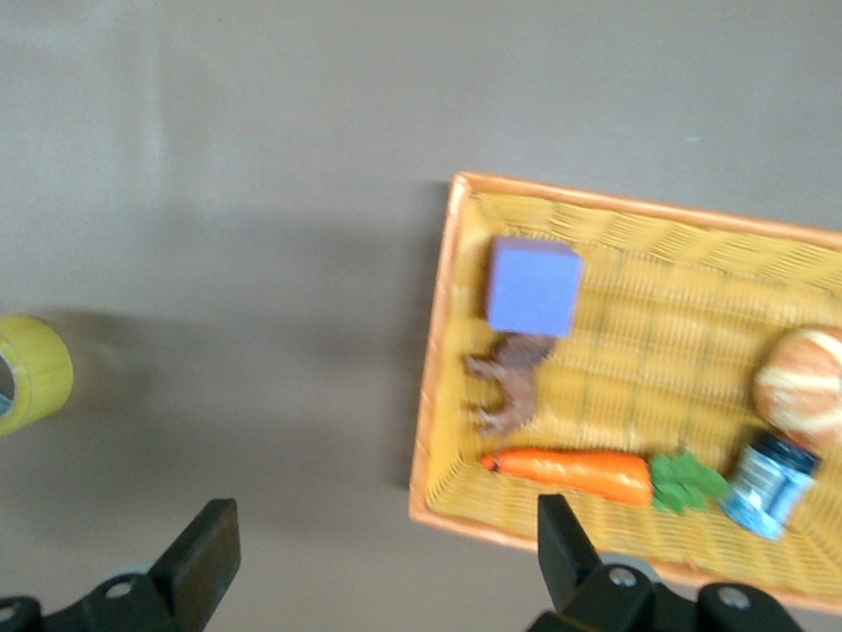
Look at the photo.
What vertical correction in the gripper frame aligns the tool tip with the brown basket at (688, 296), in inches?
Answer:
up 1.9
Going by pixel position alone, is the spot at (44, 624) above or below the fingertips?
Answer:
below
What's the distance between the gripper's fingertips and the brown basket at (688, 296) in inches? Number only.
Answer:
14.0
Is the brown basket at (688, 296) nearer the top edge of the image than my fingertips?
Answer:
yes
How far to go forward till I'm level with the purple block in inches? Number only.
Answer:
8.3
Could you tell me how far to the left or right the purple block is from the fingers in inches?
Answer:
right 3.7
